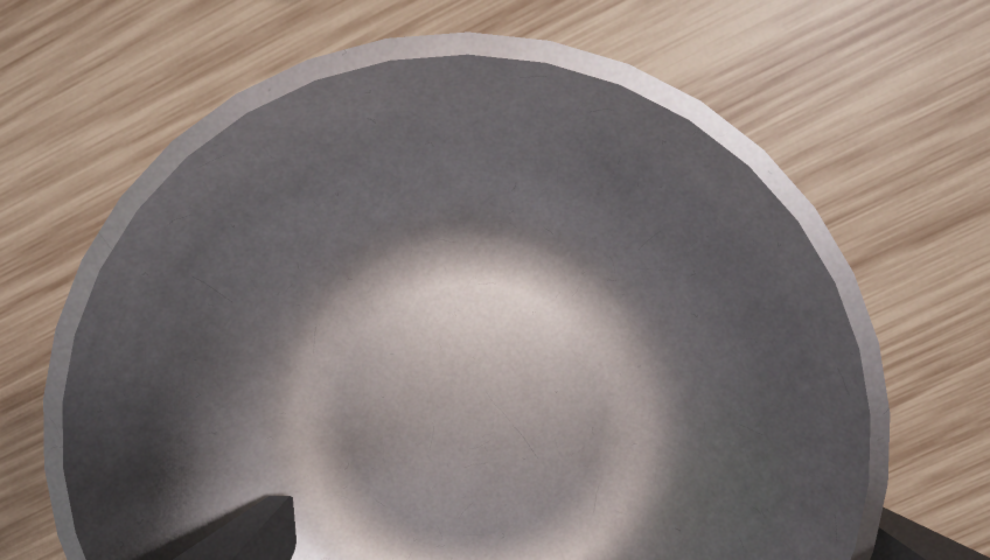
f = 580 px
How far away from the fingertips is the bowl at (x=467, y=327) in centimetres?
The fingertips are 4.1 centimeters from the bowl.
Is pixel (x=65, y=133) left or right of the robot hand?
Easy: left.
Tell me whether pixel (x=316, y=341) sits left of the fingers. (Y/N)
Y.
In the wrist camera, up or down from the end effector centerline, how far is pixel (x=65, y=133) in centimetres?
Shift 7.5 centimeters up to line up.
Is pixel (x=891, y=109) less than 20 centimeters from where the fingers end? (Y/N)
Y.
